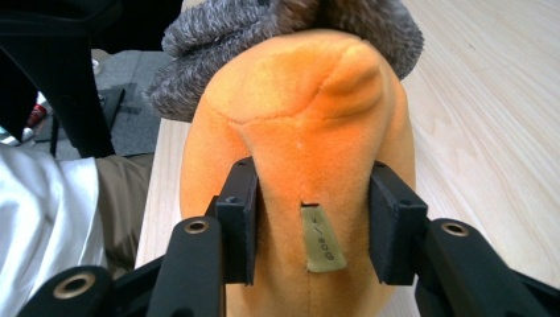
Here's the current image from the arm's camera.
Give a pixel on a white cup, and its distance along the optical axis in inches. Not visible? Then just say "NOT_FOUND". NOT_FOUND
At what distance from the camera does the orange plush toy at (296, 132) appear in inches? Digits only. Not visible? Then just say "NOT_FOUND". 3.2
